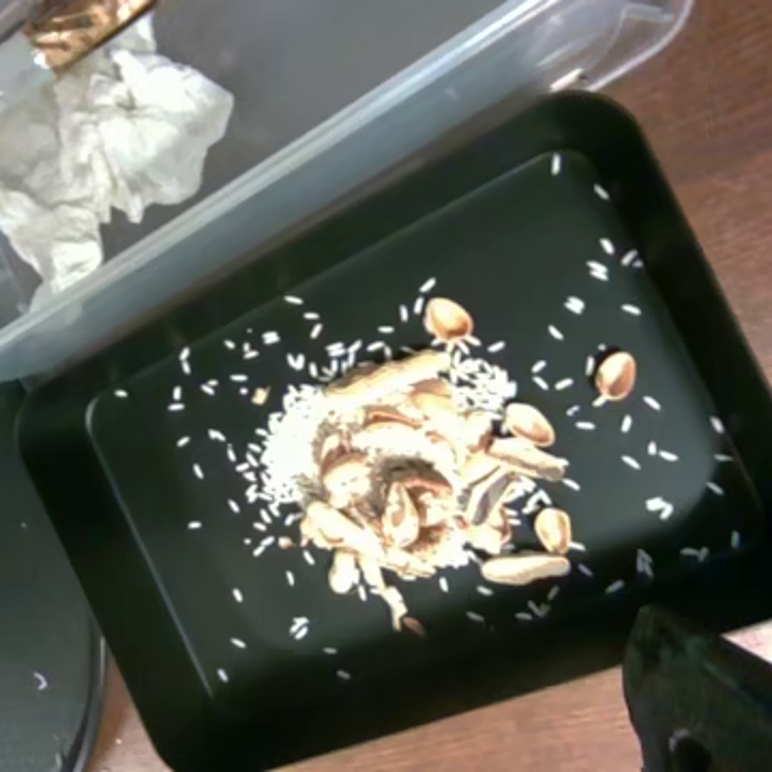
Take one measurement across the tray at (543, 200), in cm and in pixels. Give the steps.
Real span ≈ 27.8 cm
Edges: (108, 635), (735, 322)
Span in the image = sqrt((735 - 108)^2 + (635 - 322)^2) = 701 px
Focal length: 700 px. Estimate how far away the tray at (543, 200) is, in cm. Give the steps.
Depth = focal length * real span / span in the image = 700 * 27.8 / 701 = 27.8 cm
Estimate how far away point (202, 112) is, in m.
0.291
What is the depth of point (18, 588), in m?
0.361
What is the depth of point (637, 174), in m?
0.242
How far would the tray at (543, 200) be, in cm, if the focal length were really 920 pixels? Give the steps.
Depth = focal length * real span / span in the image = 920 * 27.8 / 701 = 36.5 cm
